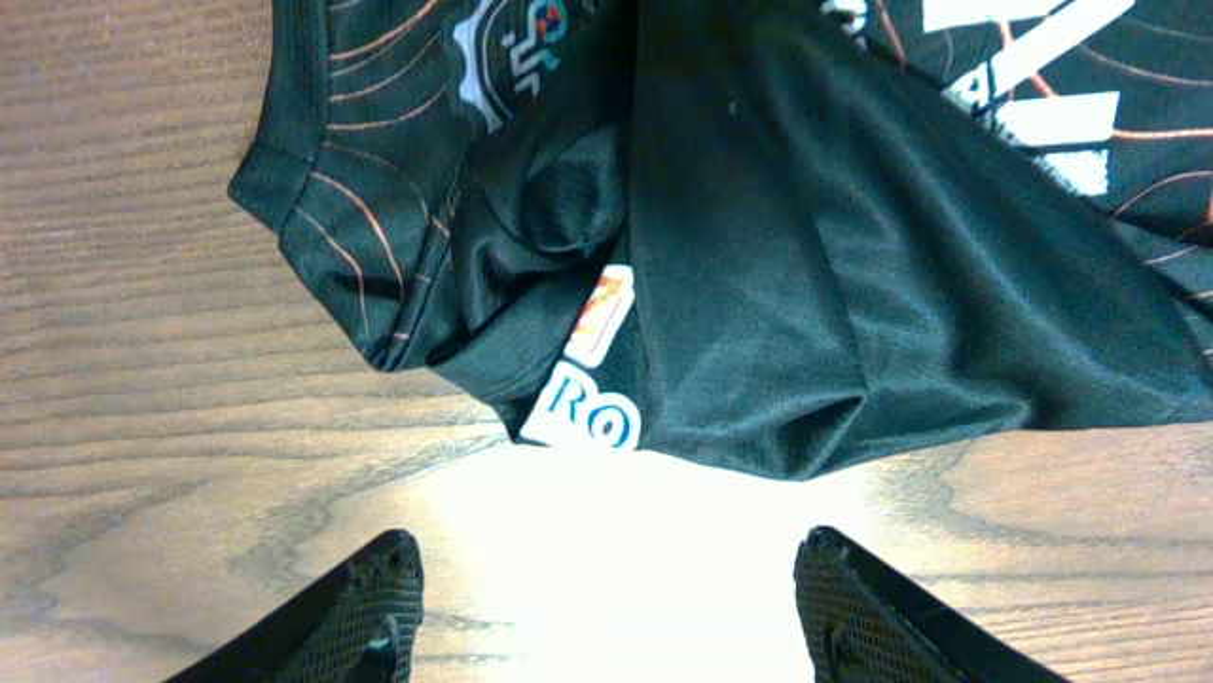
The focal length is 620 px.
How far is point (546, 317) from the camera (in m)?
0.155
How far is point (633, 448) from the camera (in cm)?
16.7
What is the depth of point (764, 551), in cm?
19.7
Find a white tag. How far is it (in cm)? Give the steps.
Pixel: (582, 418)
Edge pixels: (541, 397), (634, 447)
Span in pixels = √((634 - 541)² + (447 - 397)²) = 106 px
True span ≈ 2.9 cm
Distance = focal length × true span / span in pixels = 620 × 2.9 / 106 = 17.0 cm
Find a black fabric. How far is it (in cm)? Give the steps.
Pixel: (899, 304)
Edge pixels: (281, 239), (1170, 239)
Span in pixels = 1170 - 281 = 889 px
True span ≈ 23.7 cm
Distance = focal length × true span / span in pixels = 620 × 23.7 / 889 = 16.5 cm
